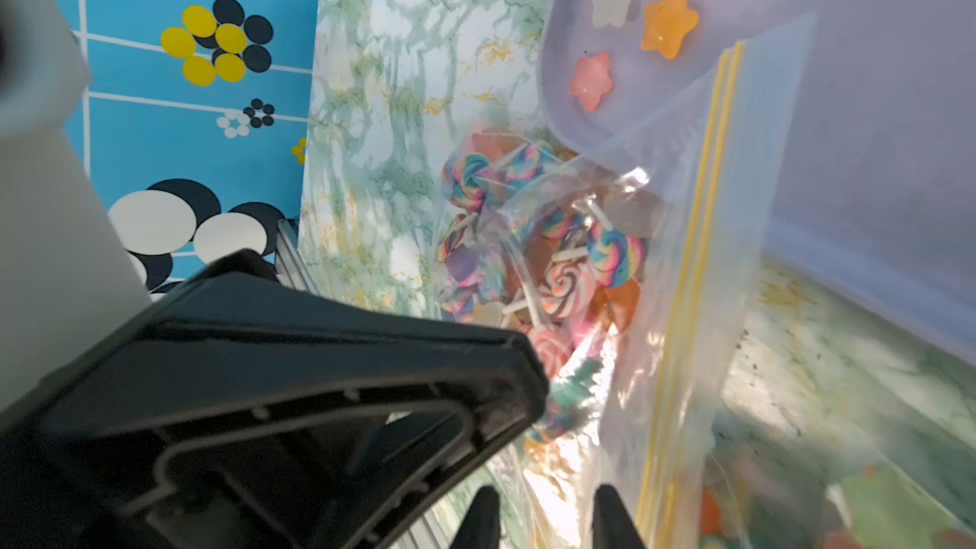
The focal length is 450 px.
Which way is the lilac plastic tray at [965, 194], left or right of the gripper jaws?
Right.
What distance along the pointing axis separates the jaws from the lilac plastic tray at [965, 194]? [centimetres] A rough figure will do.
4 cm.
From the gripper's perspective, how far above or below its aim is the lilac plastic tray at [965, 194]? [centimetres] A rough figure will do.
5 cm up.
